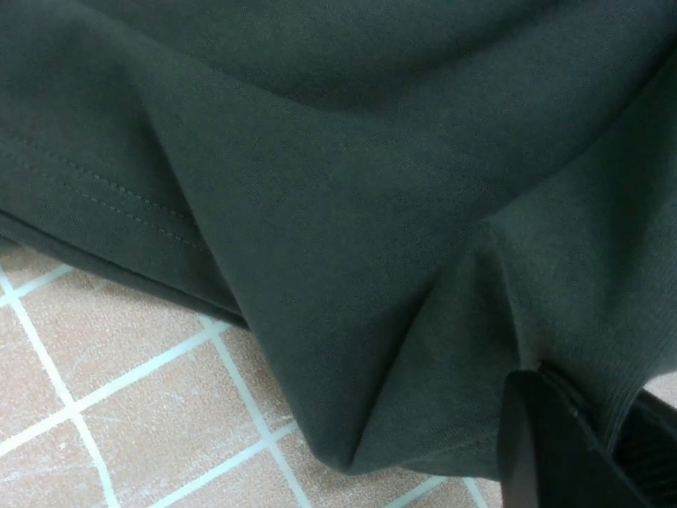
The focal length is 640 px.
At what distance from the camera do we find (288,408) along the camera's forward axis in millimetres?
199

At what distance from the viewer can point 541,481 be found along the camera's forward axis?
79 millimetres

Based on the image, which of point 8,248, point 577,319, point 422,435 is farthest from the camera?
point 8,248

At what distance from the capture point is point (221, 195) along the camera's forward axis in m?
0.185

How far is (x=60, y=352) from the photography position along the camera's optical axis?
0.195m

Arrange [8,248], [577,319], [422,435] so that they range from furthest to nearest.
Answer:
[8,248], [422,435], [577,319]

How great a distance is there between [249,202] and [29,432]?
0.319 feet

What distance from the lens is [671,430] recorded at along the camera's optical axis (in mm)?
92

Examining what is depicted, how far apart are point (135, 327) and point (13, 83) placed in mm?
81

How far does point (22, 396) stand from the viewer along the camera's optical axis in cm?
19.3

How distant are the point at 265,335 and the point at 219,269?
0.090 feet

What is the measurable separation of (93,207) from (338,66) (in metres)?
0.085

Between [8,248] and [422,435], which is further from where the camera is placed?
[8,248]

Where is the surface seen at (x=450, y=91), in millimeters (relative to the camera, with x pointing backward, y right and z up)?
(-196, 34, 50)

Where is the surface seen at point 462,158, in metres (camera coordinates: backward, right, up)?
(-0.194, 0.037, 0.029)

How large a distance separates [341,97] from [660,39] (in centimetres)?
9.5

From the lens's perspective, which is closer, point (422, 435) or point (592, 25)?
point (422, 435)

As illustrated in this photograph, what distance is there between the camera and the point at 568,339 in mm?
115

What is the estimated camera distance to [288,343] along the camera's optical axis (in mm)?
184

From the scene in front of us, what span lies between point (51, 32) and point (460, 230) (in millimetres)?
134

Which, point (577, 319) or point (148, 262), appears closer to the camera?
point (577, 319)

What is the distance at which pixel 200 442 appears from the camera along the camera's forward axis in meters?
0.195

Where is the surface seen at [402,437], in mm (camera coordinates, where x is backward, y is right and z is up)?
(-171, 17, -49)
